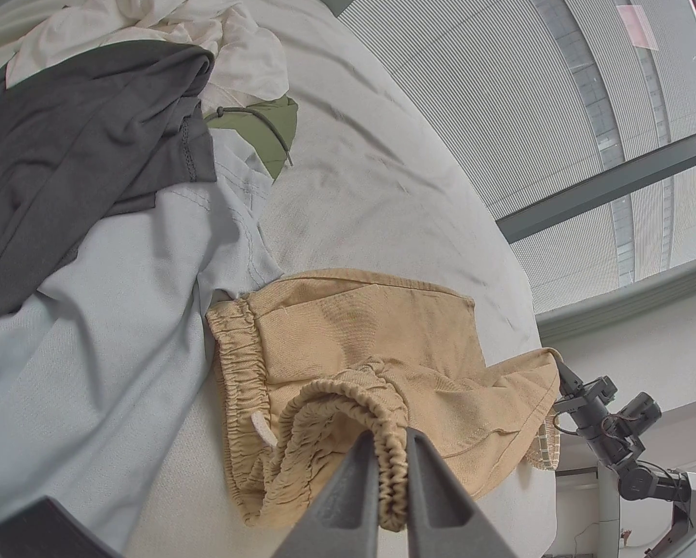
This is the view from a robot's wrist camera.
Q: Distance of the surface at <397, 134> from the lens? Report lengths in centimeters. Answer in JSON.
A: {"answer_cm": 54.8}
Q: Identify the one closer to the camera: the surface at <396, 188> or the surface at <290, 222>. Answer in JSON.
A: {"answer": "surface at <290, 222>"}
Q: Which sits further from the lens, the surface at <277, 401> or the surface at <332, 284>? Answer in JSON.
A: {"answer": "surface at <332, 284>"}
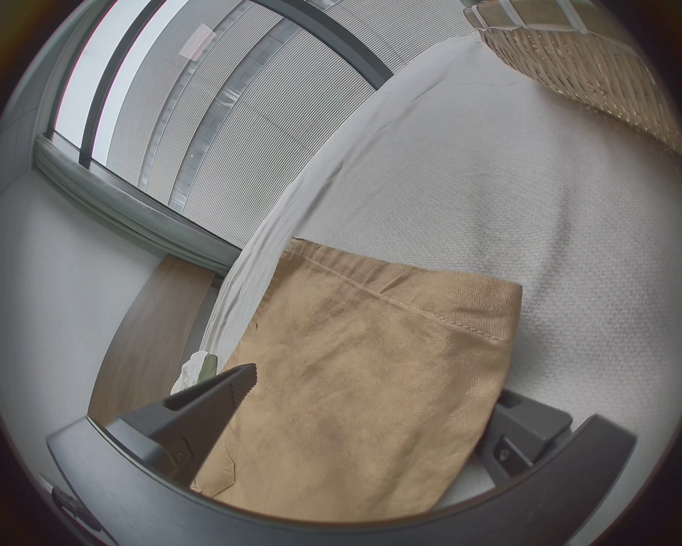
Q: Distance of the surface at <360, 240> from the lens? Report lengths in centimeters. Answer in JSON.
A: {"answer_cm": 15.2}
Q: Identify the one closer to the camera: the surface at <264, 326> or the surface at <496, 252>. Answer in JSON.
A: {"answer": "surface at <496, 252>"}
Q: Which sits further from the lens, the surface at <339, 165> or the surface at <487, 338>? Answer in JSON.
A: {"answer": "surface at <339, 165>"}
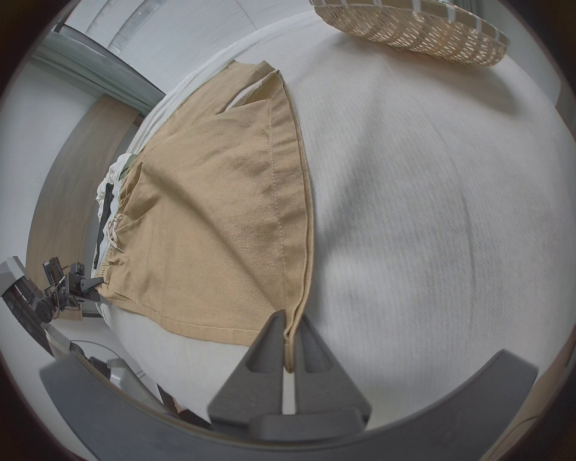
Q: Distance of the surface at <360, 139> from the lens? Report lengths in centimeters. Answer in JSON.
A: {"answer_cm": 8.0}
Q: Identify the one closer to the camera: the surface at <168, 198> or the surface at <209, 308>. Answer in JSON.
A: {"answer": "surface at <209, 308>"}
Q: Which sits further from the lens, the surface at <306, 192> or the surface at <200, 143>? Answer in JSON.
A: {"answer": "surface at <200, 143>"}
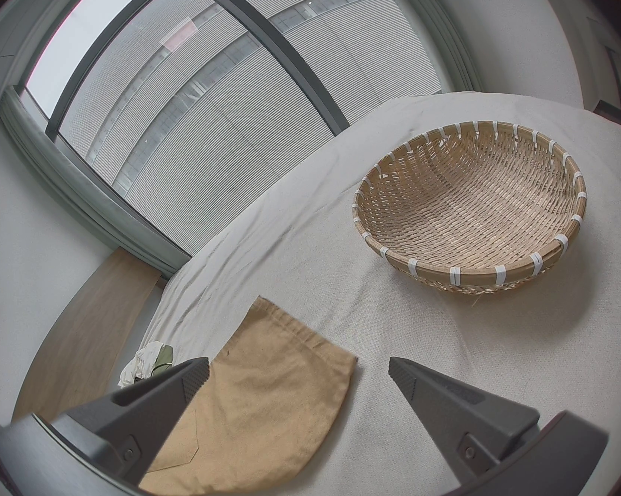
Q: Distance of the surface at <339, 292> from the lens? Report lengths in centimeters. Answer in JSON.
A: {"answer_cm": 27.8}
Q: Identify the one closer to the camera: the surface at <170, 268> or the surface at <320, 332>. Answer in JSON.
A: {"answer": "surface at <320, 332>"}
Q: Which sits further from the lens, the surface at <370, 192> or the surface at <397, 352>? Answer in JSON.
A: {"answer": "surface at <370, 192>"}
